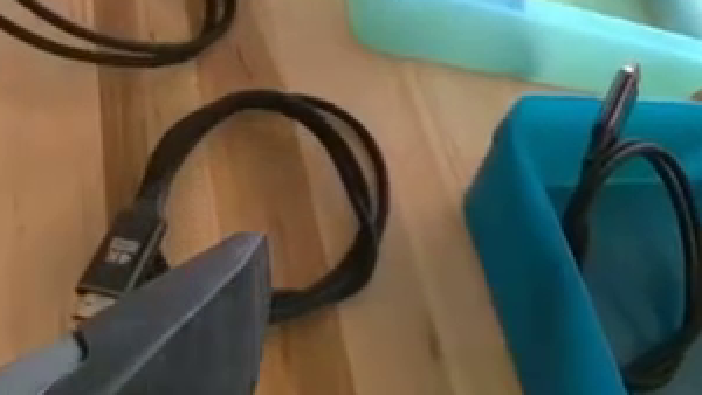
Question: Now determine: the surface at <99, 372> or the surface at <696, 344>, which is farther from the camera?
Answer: The surface at <696, 344>.

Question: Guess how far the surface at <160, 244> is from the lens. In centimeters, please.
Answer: 31.6 cm.

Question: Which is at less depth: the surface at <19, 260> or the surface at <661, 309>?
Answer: The surface at <19, 260>.

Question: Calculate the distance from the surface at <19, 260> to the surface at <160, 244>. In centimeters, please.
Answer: 5.0 cm.

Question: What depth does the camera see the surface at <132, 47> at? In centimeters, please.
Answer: 34.5 cm.

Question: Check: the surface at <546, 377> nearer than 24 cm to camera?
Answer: No.

